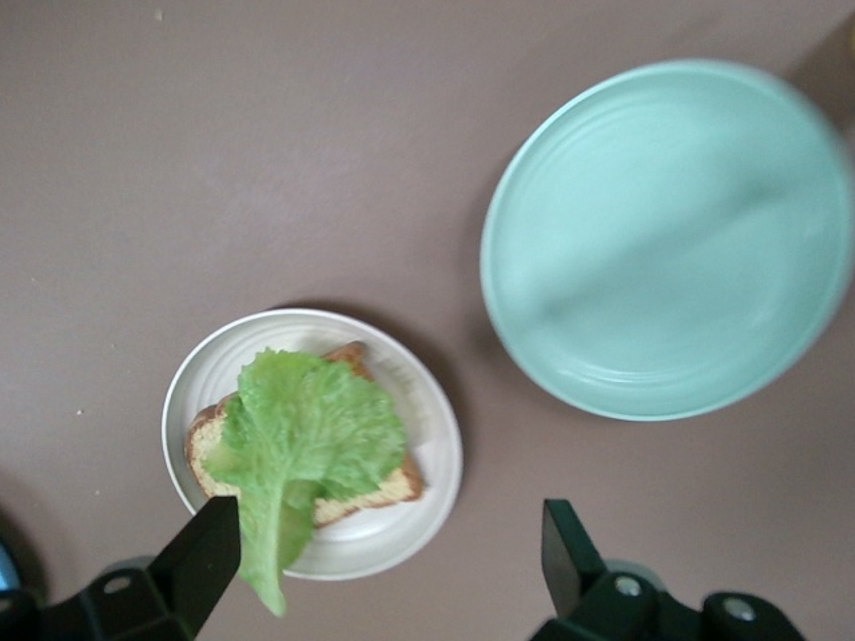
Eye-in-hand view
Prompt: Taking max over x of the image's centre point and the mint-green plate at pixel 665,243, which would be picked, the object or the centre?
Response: the object

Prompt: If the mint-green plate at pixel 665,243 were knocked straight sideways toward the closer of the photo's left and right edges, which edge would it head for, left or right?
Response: right

